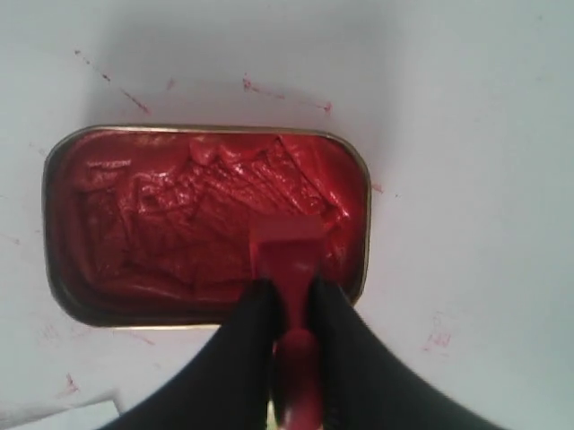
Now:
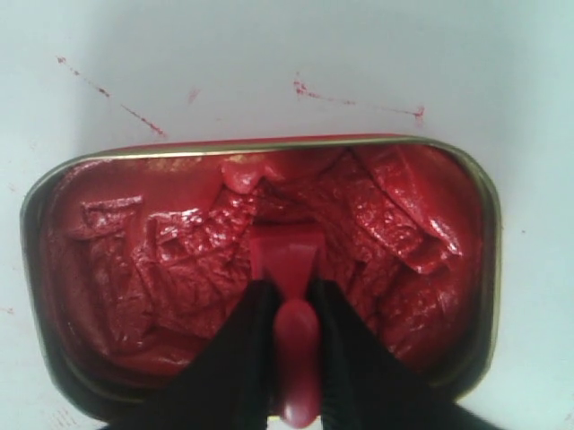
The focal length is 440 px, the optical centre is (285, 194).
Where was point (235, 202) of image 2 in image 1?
[197, 171]
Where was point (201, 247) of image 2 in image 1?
[170, 203]
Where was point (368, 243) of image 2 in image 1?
[288, 208]
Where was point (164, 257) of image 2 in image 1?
[142, 208]
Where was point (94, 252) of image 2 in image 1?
[90, 201]
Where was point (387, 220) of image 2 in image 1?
[302, 192]
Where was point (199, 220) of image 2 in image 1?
[170, 181]
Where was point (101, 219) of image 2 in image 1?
[99, 176]
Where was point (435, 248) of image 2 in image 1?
[333, 213]
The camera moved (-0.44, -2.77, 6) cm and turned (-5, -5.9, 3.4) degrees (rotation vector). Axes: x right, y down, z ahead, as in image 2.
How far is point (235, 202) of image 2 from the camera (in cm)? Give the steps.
Same point in image 1: (197, 171)
Lens distortion: small
With the camera's turn undone = (197, 171) rotated by (5, 5.9, -3.4) degrees = (241, 137)
Shift in y = 137 − 202 = -65 px
Pixels from centre = 137 − 194 = -57 px
Depth = (focal length × move down − pixels from centre × move ahead) / shift = (440 × (-2.77) − (-57) × 6) / (-65) = (-1218.8 − (-342)) / (-65) = -876.8 / (-65) = 13.5 cm
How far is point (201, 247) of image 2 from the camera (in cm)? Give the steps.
Same point in image 1: (170, 203)
Lens distortion: small
With the camera's turn undone = (170, 203) rotated by (5, 5.9, -3.4) degrees = (217, 170)
Shift in y = 170 − 247 = -77 px
Pixels from centre = 170 − 194 = -24 px
Depth = (focal length × move down − pixels from centre × move ahead) / shift = (440 × (-2.77) − (-24) × 6) / (-77) = (-1218.8 − (-144)) / (-77) = -1074.8 / (-77) = 14.0 cm
